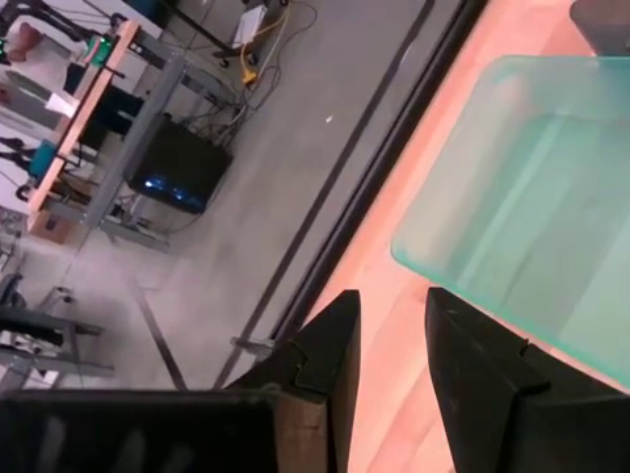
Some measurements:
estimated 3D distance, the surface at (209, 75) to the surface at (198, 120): 1 foot.
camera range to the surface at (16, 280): 15 feet.
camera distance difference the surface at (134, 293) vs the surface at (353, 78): 3 feet.
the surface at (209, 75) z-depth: 10 feet.
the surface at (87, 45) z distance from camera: 9 feet.
